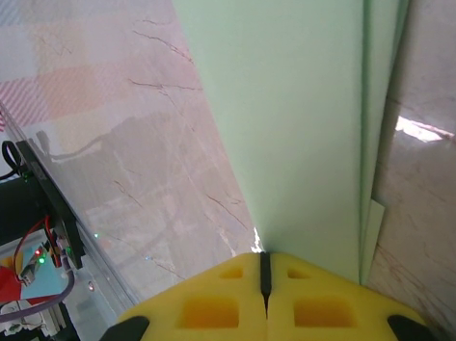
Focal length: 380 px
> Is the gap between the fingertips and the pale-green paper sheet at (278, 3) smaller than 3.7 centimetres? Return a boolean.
false
